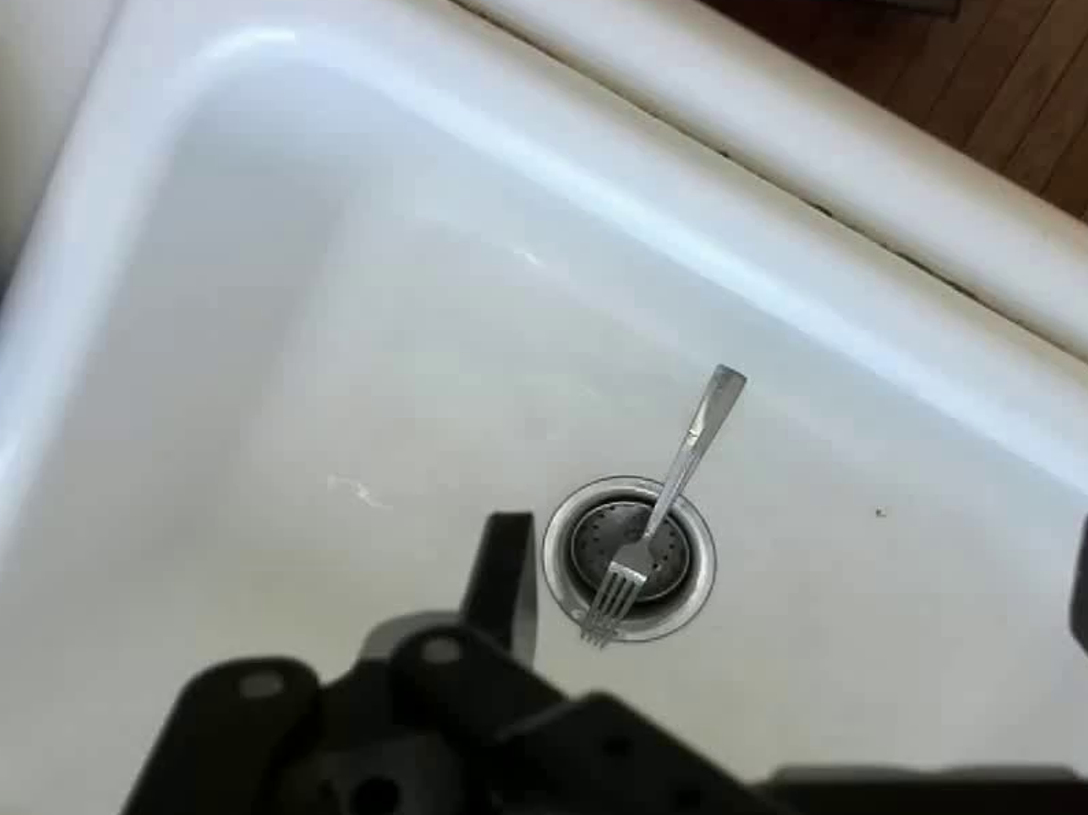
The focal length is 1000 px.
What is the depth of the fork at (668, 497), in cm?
66.9
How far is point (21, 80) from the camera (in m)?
0.441
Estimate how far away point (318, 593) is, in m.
0.675
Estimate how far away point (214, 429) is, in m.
0.622
